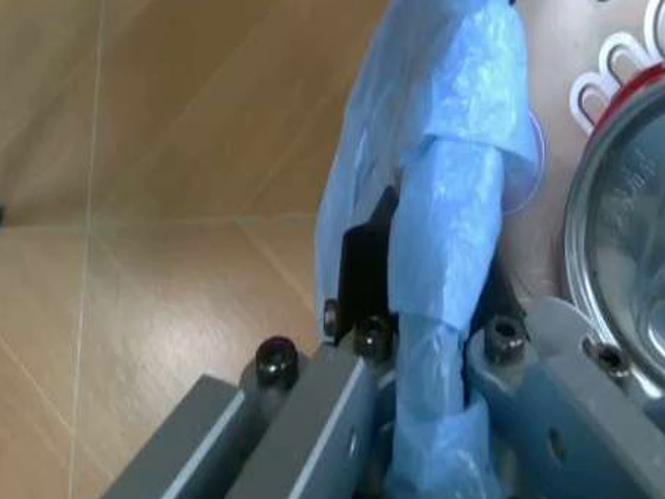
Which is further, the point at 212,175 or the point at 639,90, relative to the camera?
the point at 212,175

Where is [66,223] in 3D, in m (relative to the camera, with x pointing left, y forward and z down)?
(0.342, 0.647, -0.027)

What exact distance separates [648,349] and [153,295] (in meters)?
0.605

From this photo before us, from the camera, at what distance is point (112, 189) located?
65.8 cm

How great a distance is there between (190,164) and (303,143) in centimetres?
15.6

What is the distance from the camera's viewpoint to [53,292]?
2.075 ft

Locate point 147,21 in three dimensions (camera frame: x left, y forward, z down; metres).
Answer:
(0.265, 0.700, -0.247)

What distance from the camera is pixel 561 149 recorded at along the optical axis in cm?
12.7

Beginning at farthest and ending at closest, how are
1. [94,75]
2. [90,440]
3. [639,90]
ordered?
[94,75], [90,440], [639,90]

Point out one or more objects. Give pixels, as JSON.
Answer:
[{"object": "blue bag", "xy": [456, 228]}]

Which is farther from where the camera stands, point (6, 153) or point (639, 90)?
point (6, 153)

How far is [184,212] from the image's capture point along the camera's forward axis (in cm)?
65.9

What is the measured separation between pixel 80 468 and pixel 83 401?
0.058 metres

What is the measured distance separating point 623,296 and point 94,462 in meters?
0.629

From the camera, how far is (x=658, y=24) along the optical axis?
11.3 centimetres

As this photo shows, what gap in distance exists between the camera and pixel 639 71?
0.379 ft

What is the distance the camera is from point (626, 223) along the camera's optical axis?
0.401 ft

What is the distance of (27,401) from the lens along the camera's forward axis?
24.04 inches
